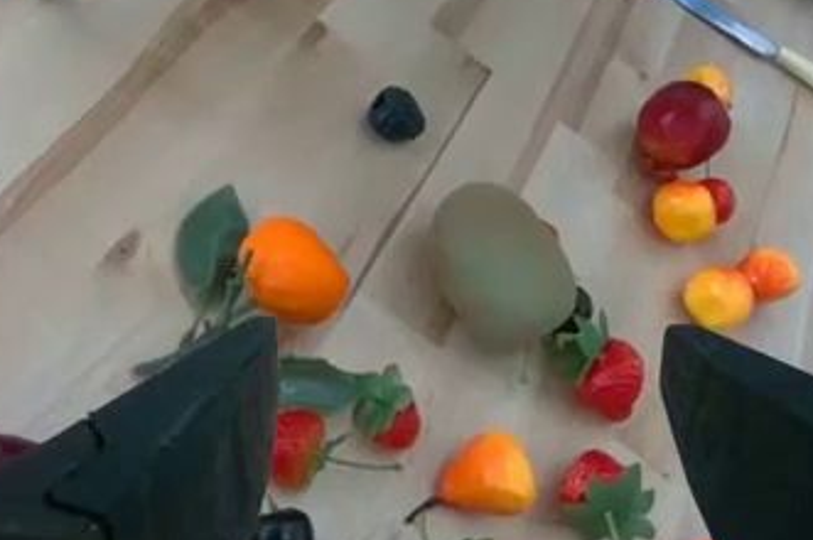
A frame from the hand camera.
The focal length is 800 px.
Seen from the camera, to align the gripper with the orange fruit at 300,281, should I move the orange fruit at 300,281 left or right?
right
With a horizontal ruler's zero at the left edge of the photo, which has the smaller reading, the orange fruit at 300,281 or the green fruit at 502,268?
the orange fruit
